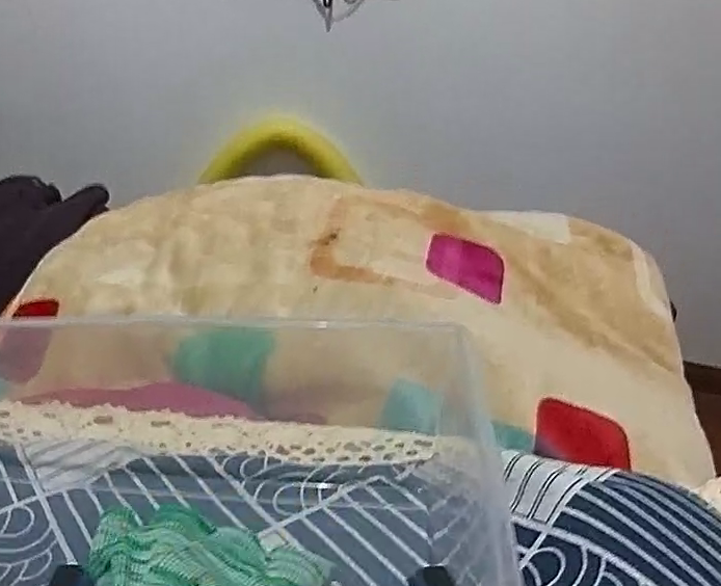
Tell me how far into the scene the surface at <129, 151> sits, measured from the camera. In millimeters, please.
1492 mm
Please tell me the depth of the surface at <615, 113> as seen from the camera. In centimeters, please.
135.8 cm
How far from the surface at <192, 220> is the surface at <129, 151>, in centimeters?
92.2 cm
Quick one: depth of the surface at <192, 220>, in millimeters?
694 mm
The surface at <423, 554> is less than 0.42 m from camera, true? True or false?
true
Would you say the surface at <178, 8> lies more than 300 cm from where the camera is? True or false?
false
